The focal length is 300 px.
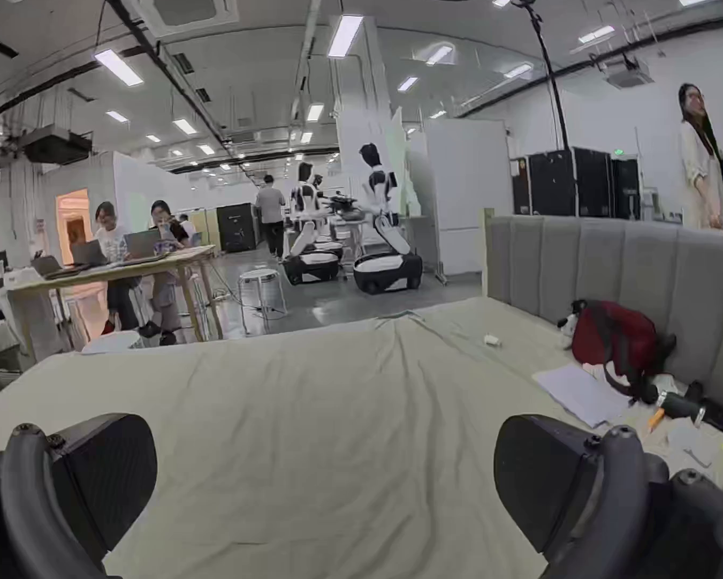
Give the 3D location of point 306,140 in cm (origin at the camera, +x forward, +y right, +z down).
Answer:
(778.4, -149.1, -418.1)

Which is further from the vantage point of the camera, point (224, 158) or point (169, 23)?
point (224, 158)

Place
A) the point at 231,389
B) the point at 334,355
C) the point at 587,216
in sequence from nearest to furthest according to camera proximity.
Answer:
1. the point at 231,389
2. the point at 334,355
3. the point at 587,216

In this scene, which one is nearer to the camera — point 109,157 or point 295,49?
point 109,157

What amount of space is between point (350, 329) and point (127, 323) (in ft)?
7.465

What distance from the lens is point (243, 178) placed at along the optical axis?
7729 mm

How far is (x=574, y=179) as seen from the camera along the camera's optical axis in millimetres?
3145

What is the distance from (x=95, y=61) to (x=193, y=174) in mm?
5019

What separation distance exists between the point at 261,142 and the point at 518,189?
6.911m

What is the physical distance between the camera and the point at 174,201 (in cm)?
723.1

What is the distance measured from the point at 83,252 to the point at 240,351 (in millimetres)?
1857

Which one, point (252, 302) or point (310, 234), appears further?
point (310, 234)

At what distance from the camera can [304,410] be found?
25.67 inches

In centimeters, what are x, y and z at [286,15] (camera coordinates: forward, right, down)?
(418.3, -130.9, -532.8)

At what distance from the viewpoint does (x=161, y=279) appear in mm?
2198

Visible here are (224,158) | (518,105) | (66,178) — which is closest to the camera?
(66,178)

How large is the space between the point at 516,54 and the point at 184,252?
373.76 inches

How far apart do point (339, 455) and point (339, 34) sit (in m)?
4.662

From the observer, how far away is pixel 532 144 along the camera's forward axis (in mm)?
6340

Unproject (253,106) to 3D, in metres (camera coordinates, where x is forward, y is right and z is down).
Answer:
(7.178, -2.965, -5.163)

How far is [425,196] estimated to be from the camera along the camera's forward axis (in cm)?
337.9

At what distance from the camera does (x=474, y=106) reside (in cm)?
774.7

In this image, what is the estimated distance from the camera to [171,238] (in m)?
2.087
